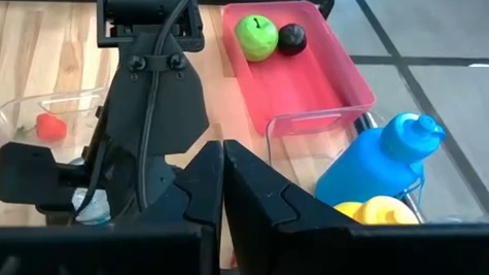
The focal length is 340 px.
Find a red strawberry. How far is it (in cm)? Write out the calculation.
Location: (50, 126)
Edges: (36, 127), (66, 127)
Apparent span = 66 - 36 = 30 px
Actual span ~ 4.0 cm
Depth = focal length * actual span / apparent span = 340 * 4.0 / 30 = 45.3 cm
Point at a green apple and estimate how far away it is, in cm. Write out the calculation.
Location: (256, 32)
Edges: (249, 16), (267, 56)
Apparent span = sqrt((267 - 249)**2 + (56 - 16)**2) = 44 px
Actual span ~ 7.6 cm
Depth = focal length * actual span / apparent span = 340 * 7.6 / 44 = 58.7 cm
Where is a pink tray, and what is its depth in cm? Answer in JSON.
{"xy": [307, 82], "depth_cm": 60.6}
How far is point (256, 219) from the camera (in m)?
0.069
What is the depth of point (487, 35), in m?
2.252
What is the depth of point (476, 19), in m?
2.364
